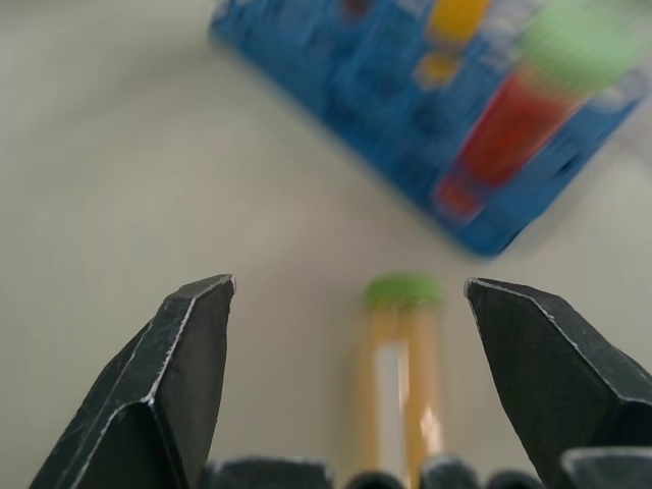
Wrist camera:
[INFO] point (339, 94) distance to camera: 240 millimetres
[INFO] camera-to-point (497, 338) distance: 89 millimetres
[INFO] farthest of point (165, 382) and point (484, 281): point (484, 281)
[INFO] depth to point (600, 417): 60 millimetres
[INFO] larger camera distance point (195, 308) or point (330, 156): point (330, 156)
